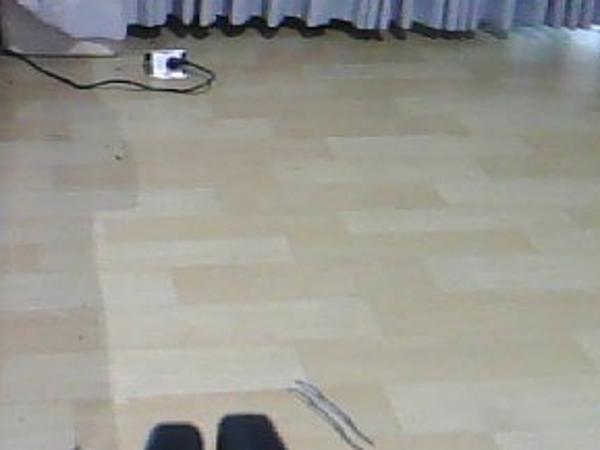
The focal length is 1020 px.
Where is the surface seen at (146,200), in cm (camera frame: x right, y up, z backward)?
(-32.3, 5.2, -215.1)

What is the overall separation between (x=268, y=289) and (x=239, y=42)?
136.4cm

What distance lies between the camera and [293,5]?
10.294ft

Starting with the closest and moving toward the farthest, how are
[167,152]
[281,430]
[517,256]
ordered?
[281,430], [517,256], [167,152]

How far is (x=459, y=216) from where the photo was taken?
2220 mm

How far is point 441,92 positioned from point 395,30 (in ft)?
1.651

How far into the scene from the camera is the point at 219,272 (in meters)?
1.926

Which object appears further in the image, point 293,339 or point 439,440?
point 293,339

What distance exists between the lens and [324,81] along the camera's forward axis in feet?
9.377

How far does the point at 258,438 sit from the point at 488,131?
2589 mm

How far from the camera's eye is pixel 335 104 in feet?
8.888

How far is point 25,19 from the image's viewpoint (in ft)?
9.071

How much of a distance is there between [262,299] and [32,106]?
0.998 meters

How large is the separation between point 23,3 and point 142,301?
1212 mm

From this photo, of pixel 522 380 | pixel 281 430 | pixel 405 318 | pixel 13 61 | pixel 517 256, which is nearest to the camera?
pixel 281 430

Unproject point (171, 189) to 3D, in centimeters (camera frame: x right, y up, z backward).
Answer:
(-27.7, 7.6, -221.1)

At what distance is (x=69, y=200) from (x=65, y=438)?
0.748 m

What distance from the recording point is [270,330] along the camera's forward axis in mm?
1782

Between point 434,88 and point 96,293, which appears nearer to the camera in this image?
point 96,293

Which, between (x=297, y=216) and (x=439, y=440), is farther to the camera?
(x=297, y=216)

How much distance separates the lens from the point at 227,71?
285.9 cm

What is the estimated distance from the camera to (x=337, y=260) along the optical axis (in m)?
2.017

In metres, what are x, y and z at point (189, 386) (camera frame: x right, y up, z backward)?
(-0.174, -0.258, -1.621)
